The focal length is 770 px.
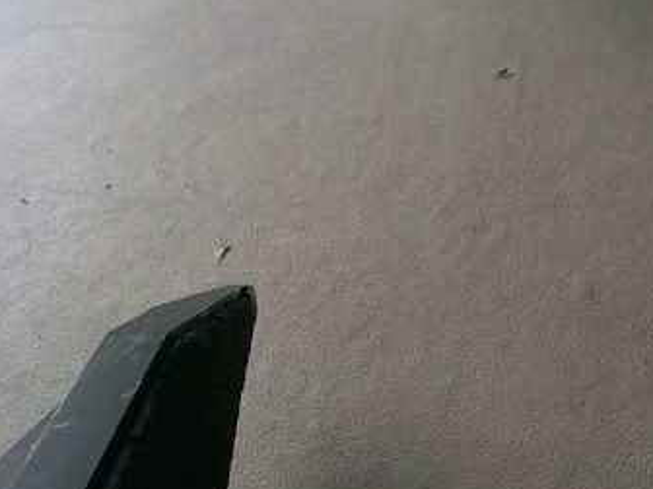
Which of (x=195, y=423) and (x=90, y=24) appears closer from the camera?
(x=195, y=423)

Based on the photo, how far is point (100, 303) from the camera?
0.461ft

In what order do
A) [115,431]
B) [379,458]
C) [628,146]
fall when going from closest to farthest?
[115,431]
[379,458]
[628,146]

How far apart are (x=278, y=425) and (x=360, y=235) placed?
40 mm

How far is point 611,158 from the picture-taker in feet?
0.457

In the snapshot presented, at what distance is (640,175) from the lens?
13.4cm

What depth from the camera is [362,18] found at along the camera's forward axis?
0.619ft

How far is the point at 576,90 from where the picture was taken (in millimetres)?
155

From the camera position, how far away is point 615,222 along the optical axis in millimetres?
128

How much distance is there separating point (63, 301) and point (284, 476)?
0.057m

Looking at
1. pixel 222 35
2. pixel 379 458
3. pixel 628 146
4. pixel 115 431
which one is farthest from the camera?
pixel 222 35

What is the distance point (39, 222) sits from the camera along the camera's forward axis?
15.9 cm

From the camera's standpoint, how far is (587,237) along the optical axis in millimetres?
127

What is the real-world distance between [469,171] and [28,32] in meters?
0.130

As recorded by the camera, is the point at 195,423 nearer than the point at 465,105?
Yes

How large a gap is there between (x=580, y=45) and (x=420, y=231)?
0.065 meters

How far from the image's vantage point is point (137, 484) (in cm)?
6.7

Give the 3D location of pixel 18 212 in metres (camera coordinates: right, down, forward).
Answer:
(-0.061, -0.006, 0.162)

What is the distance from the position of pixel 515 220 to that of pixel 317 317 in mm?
39

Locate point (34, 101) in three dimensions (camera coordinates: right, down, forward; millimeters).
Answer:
(-67, -33, 188)

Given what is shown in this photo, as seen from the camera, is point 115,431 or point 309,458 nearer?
point 115,431

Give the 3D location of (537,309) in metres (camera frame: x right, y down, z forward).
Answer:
(0.034, 0.010, 0.120)

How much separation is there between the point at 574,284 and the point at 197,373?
0.222ft
